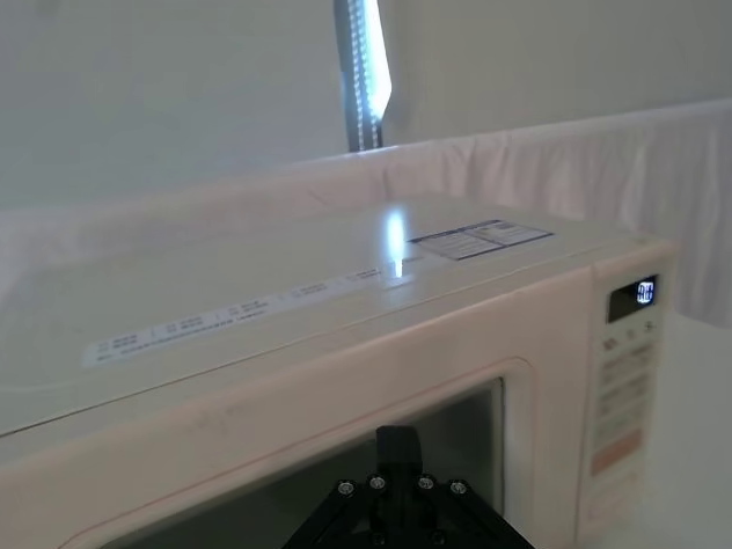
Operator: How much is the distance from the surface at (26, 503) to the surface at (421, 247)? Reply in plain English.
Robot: From the surface at (26, 503) to the surface at (421, 247) it is 26.5 centimetres.
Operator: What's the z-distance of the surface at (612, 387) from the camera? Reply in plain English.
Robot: From the lens, the surface at (612, 387) is about 32.0 centimetres away.
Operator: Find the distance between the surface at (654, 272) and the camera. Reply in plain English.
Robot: The z-distance from the camera to the surface at (654, 272) is 30.6 centimetres.
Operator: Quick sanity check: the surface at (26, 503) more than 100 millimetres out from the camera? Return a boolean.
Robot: True
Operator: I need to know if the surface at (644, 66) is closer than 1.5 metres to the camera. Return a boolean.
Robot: True
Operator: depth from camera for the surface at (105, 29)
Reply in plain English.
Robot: In this image, the depth of the surface at (105, 29) is roughly 59.7 centimetres.
